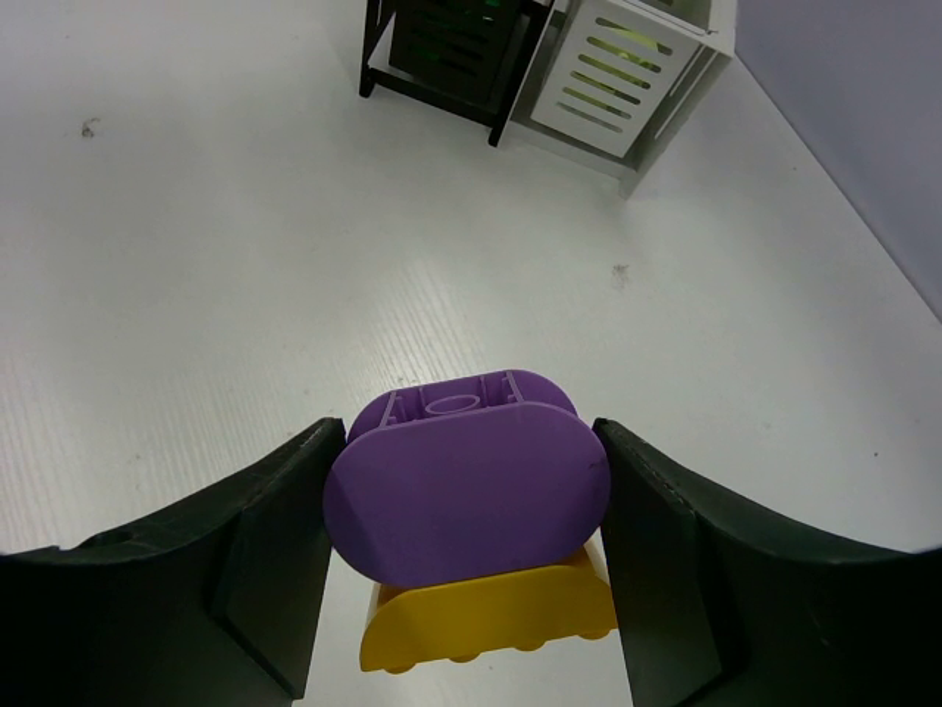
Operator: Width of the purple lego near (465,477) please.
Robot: 62 millimetres
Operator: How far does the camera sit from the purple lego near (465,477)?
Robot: 123 millimetres
